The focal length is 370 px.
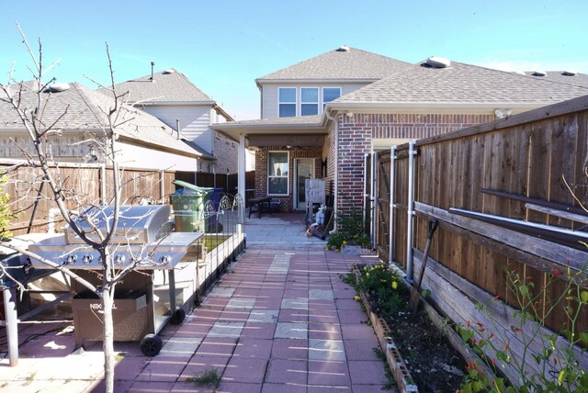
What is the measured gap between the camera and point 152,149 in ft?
42.8

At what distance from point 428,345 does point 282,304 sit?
6.63 ft

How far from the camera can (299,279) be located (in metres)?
5.83

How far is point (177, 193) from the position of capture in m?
8.48

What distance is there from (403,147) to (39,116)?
13.8 ft

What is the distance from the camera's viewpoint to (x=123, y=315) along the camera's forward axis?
134 inches

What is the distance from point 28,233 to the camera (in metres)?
4.97

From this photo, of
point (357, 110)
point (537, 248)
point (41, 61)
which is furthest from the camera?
point (357, 110)

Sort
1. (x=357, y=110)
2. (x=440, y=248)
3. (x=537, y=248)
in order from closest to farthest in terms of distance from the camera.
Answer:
(x=537, y=248) < (x=440, y=248) < (x=357, y=110)

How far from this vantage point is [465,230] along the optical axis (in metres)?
3.17

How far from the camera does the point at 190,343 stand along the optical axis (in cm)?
362

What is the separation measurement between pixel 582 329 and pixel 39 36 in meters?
3.12

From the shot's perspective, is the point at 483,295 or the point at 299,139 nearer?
the point at 483,295

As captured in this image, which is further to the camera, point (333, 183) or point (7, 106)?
point (7, 106)

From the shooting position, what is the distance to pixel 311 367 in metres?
3.17

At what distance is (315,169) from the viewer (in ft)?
49.9

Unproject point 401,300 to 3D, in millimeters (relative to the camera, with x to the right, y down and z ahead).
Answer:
(1225, 1183, 4211)

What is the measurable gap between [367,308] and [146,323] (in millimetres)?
2388

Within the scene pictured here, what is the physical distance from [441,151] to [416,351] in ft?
6.48

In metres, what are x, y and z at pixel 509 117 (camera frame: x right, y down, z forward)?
(1.45, -0.53, 2.49)

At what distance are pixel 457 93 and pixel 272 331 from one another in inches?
278

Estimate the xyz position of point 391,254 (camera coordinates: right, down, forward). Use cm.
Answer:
(148, 88, 562)

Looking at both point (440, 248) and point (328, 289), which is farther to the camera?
point (328, 289)
